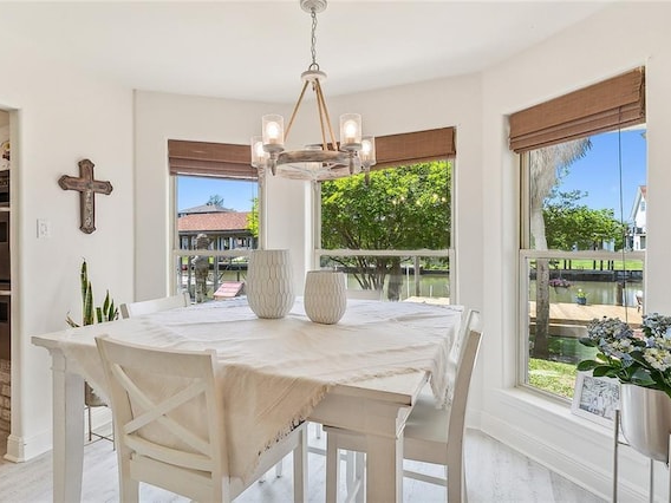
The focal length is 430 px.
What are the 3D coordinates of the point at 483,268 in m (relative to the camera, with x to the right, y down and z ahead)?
(0.99, 0.11, 2.92)

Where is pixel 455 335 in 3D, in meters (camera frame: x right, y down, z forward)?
(0.51, 0.36, 1.86)

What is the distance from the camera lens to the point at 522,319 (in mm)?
2828

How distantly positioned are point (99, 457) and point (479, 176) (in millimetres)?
2907

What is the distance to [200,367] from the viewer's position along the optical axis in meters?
1.09

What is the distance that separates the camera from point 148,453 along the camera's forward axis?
1284 mm

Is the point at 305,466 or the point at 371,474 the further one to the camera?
the point at 305,466

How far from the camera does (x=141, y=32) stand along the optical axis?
91.5 inches

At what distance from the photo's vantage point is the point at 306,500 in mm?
1904

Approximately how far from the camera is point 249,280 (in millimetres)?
1867

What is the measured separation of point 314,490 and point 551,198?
2.14 m

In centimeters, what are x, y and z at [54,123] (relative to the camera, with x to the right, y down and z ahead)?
(-175, -80, 264)

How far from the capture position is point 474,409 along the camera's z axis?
9.69ft

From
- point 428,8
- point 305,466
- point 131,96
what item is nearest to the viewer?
point 305,466

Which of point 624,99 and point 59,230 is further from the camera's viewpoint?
point 59,230

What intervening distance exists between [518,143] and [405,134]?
0.78 m

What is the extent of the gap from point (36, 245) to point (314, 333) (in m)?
1.97

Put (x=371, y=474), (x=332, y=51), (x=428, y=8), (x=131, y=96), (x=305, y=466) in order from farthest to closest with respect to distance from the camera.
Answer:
(x=131, y=96)
(x=332, y=51)
(x=428, y=8)
(x=305, y=466)
(x=371, y=474)

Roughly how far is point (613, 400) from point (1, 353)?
3.57 m

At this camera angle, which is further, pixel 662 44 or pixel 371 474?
pixel 662 44

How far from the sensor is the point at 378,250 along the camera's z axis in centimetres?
334

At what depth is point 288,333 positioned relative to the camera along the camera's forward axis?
160 centimetres

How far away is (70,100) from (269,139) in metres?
1.78
